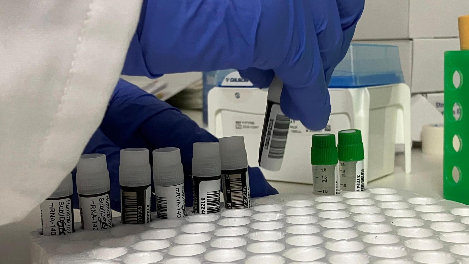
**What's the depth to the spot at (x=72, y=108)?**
25.5 cm

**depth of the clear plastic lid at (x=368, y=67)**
41.8 cm

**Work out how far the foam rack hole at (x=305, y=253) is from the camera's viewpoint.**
28.1 cm

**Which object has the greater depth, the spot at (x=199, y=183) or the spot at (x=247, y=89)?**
The spot at (x=247, y=89)

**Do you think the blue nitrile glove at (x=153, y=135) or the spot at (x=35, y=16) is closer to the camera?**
The spot at (x=35, y=16)

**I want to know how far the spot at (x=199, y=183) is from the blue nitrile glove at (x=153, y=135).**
5.7 cm

